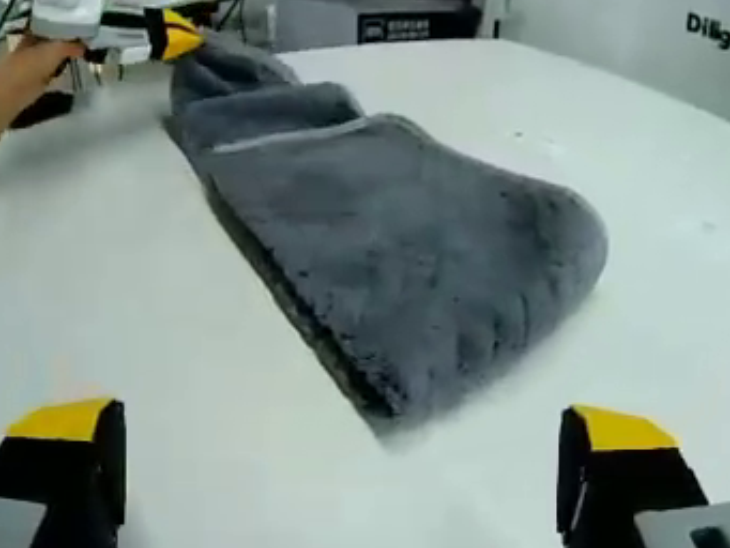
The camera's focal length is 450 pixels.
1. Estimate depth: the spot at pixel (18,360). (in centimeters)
approximately 18.1 centimeters
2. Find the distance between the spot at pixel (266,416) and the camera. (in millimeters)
approximately 180 millimeters
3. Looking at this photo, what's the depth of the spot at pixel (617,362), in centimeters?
approximately 21.0 centimeters
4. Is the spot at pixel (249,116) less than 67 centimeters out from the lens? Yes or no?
yes
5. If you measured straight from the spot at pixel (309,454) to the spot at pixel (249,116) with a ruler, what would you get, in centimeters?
approximately 32.6 centimeters
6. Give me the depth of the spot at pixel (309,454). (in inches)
approximately 6.6 inches
